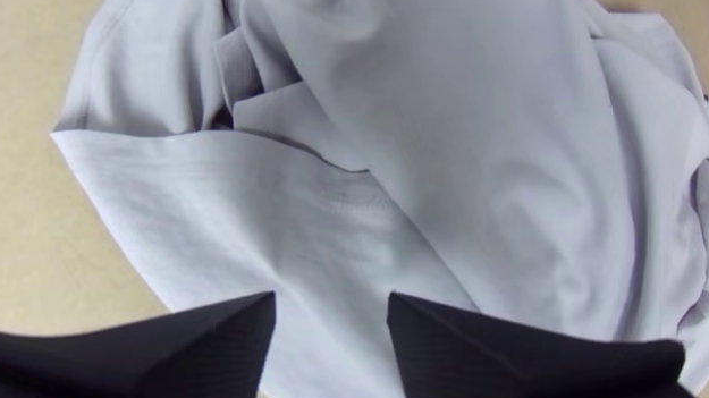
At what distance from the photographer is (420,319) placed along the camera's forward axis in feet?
0.282

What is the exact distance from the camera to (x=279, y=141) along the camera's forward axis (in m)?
0.162

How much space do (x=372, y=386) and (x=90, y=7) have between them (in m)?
0.254

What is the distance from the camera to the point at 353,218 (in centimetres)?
16.2

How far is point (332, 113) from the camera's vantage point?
0.161 m

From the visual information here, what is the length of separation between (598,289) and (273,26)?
19.8 centimetres

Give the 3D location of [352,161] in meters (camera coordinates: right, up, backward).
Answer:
(-0.001, 0.016, -0.165)

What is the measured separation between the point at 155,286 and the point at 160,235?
2.3 cm

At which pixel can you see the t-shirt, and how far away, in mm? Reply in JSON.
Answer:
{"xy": [481, 113], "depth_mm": 169}

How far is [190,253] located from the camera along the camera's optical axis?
15.9 cm

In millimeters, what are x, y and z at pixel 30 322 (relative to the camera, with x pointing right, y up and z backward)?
(-165, -65, -142)

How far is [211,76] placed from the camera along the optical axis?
0.166 m

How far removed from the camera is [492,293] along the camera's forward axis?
0.162m

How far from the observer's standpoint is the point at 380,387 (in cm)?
16.2

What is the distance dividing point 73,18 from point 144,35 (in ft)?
0.188
